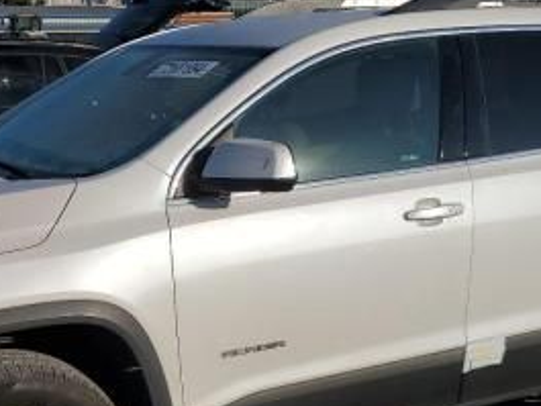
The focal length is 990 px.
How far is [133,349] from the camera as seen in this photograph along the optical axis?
301 cm

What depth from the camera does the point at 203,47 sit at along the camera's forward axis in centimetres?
389

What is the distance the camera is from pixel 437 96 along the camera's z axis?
377 cm

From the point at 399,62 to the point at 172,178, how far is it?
3.52 ft

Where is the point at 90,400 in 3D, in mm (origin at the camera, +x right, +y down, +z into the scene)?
(-552, 607, 2968)

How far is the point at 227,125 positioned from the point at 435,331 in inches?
42.9

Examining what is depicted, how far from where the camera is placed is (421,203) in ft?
11.6

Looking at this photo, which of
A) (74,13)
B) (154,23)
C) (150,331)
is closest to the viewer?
(150,331)

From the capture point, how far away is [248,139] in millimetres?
3177

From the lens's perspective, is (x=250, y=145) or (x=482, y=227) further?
(x=482, y=227)

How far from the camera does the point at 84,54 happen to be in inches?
311

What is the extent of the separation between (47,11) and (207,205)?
35890 mm

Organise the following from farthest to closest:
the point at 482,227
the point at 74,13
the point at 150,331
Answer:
the point at 74,13 → the point at 482,227 → the point at 150,331

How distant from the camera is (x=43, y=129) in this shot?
152 inches

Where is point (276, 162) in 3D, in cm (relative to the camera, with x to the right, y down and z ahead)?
(2, -12, 305)

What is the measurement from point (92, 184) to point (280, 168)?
23.4 inches

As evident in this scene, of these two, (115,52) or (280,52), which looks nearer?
(280,52)

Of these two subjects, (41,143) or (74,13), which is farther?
(74,13)

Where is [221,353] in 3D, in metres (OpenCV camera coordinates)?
(-0.16, 0.49, 3.17)

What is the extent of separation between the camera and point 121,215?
10.0 ft

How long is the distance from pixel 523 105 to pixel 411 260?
87cm

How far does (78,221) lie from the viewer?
118 inches

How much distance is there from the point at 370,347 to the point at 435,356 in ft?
1.00
